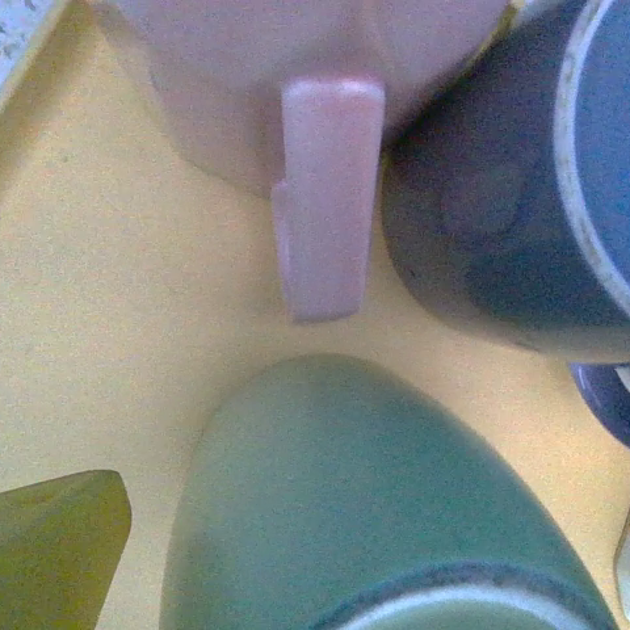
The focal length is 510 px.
Prompt: how much to move the arm left or right and up or down so it lines up with the pink mug at (234, 79)
Measure in mm.
Response: Move the gripper 21 mm to the left and 70 mm up.

Prompt: How long is a straight line from the fingertips to the pale green mug at (347, 474) in mm?
Response: My estimate: 15 mm.

Prompt: Quick sanity check: is the yellow tray at (97, 381) closer than 69 mm to the end effector tips? Return a boolean.
Response: false

Prompt: How far forward is the pink mug at (234, 79), measured from the fingertips along where the gripper points in mm?
Response: About 12 mm.

